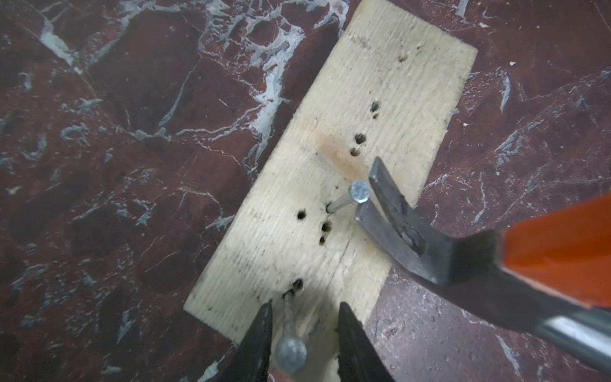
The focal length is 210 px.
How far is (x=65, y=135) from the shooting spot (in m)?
0.148

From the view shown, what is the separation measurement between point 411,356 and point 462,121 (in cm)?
16.4

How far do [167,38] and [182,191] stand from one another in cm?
11.6

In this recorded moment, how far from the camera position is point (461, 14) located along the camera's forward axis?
0.190 meters

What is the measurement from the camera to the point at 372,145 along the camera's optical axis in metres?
0.118

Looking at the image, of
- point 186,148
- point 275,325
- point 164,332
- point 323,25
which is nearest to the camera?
point 275,325

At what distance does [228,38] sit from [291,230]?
156mm

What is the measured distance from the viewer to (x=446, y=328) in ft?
0.460

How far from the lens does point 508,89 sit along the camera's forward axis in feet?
0.586

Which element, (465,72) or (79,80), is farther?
(79,80)

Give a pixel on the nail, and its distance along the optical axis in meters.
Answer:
[359, 193], 0.068 meters

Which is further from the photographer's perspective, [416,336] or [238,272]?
[416,336]

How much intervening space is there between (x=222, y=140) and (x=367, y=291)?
0.425ft

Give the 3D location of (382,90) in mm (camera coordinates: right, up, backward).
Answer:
(45, 55, -125)

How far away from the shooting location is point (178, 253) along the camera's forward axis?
0.454ft

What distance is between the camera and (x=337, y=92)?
0.123m

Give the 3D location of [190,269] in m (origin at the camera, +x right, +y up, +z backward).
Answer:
(-0.073, -0.047, -0.137)

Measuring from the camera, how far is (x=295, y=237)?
106 mm
